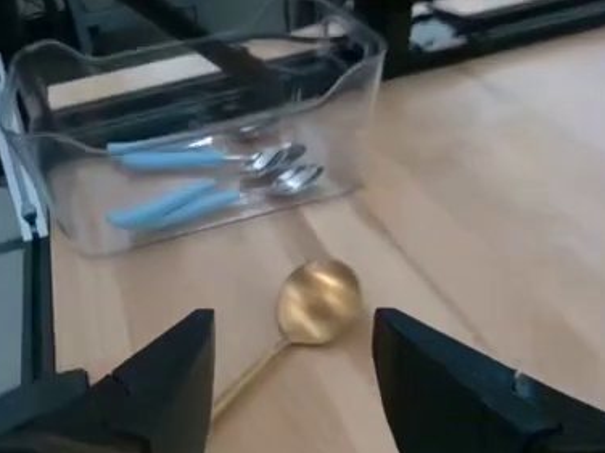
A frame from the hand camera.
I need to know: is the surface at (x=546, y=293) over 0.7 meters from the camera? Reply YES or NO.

NO.

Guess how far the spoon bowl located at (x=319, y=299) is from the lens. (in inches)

11.5

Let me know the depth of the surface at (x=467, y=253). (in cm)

34.8

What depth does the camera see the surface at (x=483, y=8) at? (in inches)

25.7

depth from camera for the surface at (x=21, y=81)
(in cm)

38.1

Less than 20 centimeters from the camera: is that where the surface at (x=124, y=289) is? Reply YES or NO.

NO.

